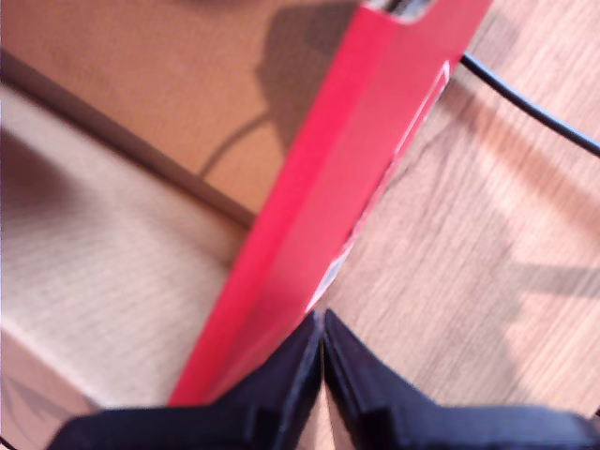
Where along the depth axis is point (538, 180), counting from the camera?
about 0.157 m
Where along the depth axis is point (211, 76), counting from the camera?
about 0.192 m
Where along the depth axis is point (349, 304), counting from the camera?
about 0.185 m
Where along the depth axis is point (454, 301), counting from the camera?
about 0.171 m
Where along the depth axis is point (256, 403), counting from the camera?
about 0.079 m
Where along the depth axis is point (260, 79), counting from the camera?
about 0.186 m
